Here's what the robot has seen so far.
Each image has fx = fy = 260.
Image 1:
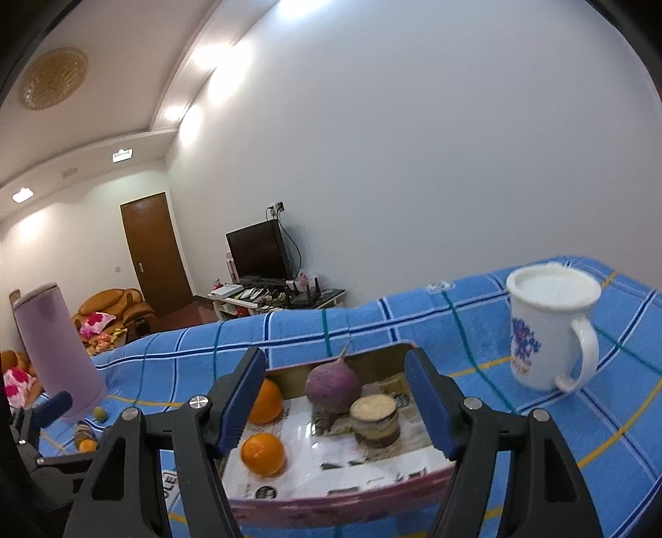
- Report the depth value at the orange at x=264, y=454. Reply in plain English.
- Looking through the camera, the orange at x=264, y=454 is about 15.6cm away.
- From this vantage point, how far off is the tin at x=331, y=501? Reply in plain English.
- The tin at x=331, y=501 appears at a camera distance of 10.1cm.
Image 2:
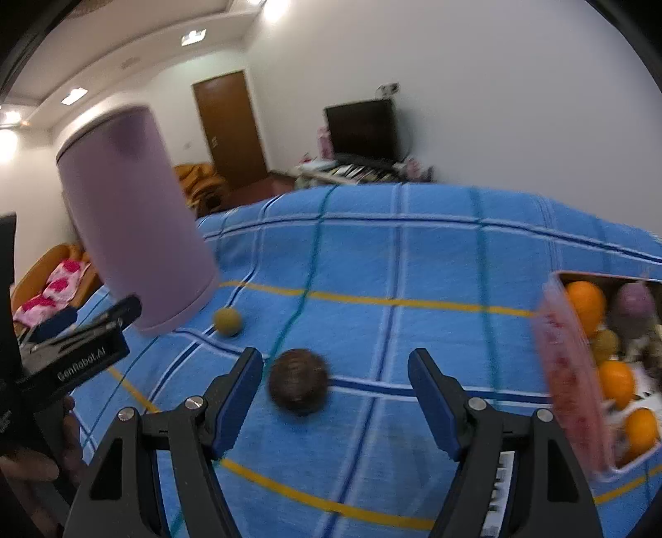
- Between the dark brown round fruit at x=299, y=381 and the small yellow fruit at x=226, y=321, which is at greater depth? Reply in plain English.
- Checking the dark brown round fruit at x=299, y=381 against the small yellow fruit at x=226, y=321, the farther from the camera turns out to be the small yellow fruit.
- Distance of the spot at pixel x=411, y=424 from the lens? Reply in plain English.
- The spot at pixel x=411, y=424 sits 12.6cm from the camera.
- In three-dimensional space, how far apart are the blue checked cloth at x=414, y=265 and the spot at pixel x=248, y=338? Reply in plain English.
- Taking depth into account, the blue checked cloth at x=414, y=265 and the spot at pixel x=248, y=338 are 15.6cm apart.
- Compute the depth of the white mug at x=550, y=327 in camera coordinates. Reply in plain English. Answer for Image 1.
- Looking through the camera, the white mug at x=550, y=327 is about 14.3cm away.
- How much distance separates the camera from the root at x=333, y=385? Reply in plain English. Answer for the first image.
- Measured from the camera, the root at x=333, y=385 is 20.5cm away.
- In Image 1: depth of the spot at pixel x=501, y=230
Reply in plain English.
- By my estimate, the spot at pixel x=501, y=230 is 90.7cm from the camera.
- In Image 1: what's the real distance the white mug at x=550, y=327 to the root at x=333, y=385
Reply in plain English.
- The white mug at x=550, y=327 and the root at x=333, y=385 are 18.8cm apart.
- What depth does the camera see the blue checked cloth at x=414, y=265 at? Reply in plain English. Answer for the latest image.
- The estimated depth of the blue checked cloth at x=414, y=265 from the camera is 21.7cm.
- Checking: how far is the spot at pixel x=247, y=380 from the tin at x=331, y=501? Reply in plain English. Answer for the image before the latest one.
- The spot at pixel x=247, y=380 and the tin at x=331, y=501 are 8.7cm apart.
